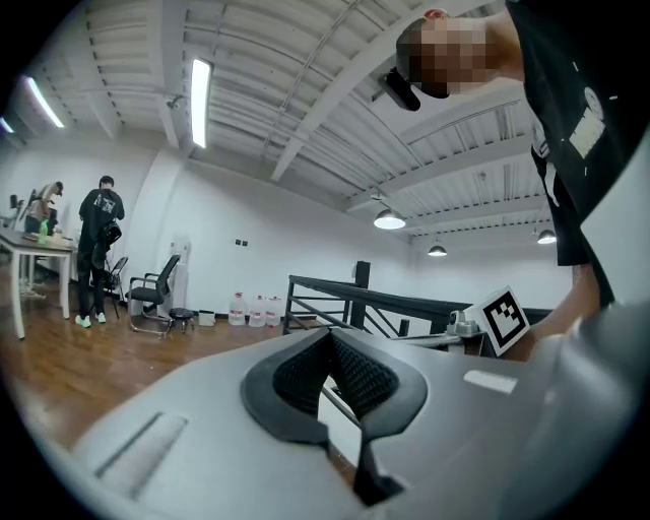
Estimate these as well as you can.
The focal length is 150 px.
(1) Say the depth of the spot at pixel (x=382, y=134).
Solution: Roughly 1.65 m
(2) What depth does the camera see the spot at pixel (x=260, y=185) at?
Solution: Roughly 2.52 m
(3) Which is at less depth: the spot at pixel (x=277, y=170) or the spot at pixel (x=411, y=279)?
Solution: The spot at pixel (x=277, y=170)
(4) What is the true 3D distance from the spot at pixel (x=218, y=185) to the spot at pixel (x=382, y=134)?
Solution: Roughly 2.64 m
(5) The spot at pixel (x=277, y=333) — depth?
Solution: Roughly 2.16 m
